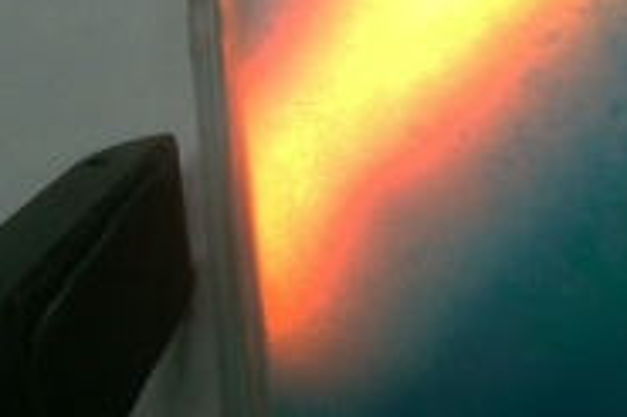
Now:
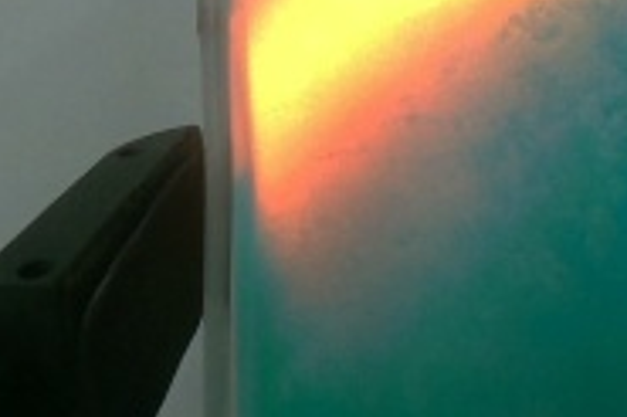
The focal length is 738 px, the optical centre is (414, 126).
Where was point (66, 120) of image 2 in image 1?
out of view
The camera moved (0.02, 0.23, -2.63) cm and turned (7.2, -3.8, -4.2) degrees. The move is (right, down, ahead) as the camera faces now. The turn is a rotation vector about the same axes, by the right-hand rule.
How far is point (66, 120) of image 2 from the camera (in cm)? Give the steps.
Same point in image 1: out of view, so can't triangulate
Depth ≈ 13.8 cm
